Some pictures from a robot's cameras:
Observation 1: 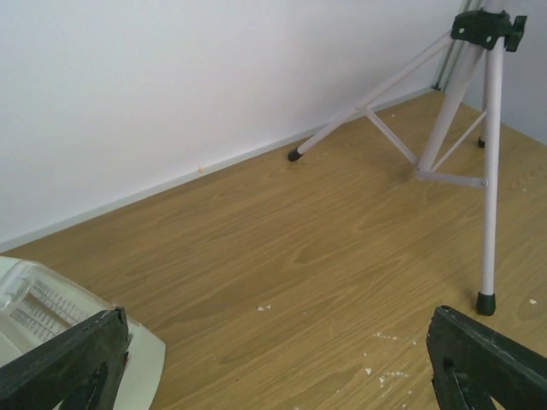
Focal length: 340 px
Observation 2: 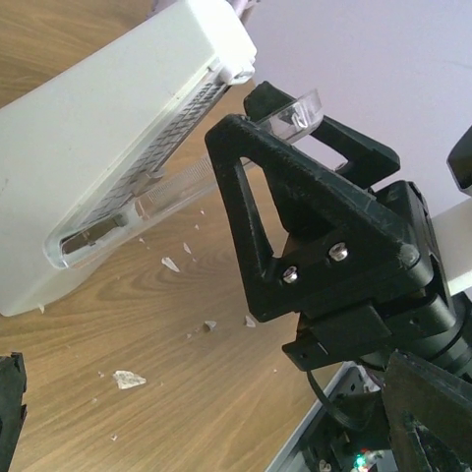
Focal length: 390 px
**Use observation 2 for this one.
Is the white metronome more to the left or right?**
Left

